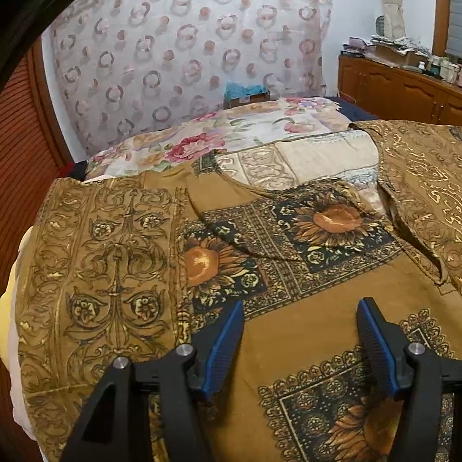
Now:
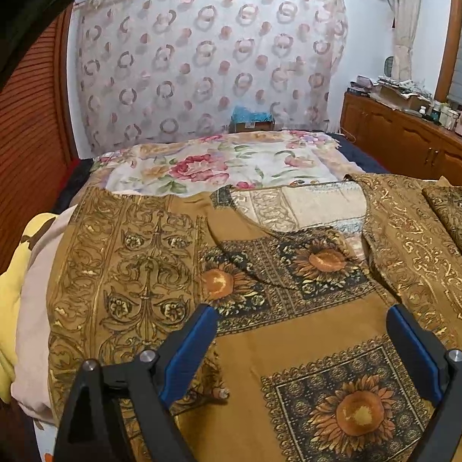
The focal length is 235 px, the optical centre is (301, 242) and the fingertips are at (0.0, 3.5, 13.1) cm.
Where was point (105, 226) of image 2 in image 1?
[72, 218]
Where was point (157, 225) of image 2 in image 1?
[129, 206]
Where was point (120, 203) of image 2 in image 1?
[88, 190]
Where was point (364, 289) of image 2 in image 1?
[390, 251]
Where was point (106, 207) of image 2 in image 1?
[72, 197]
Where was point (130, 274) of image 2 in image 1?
[96, 268]
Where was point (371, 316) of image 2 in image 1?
[402, 287]
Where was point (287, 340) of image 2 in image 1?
[292, 332]
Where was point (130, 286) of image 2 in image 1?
[96, 283]
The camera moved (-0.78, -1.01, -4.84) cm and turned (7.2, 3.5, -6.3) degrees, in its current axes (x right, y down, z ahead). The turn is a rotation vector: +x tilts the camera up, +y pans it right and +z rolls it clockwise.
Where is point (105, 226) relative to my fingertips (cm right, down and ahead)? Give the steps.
Match in image 1: (72, 218)
Lens distortion: too large to triangulate
Depth by eye ~ 15.4 cm
Right of the camera ~ -17.4 cm
Down from the camera ~ -1.5 cm
Offset = (right, down, depth) - fingertips = (-17.4, -1.5, 15.4) - (0.0, 3.5, 13.1) = (-17.4, -5.0, 2.3) cm
Is that point where the fingertips would close? no
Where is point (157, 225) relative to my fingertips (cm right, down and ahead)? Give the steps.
Match in image 1: (129, 206)
Lens distortion: too large to triangulate
Depth by eye ~ 19.8 cm
Right of the camera ~ -14.0 cm
Down from the camera ~ -1.7 cm
Offset = (right, down, depth) - fingertips = (-14.0, -1.7, 19.8) - (0.0, 3.5, 13.1) = (-14.0, -5.2, 6.7) cm
Is that point where the fingertips would close? no
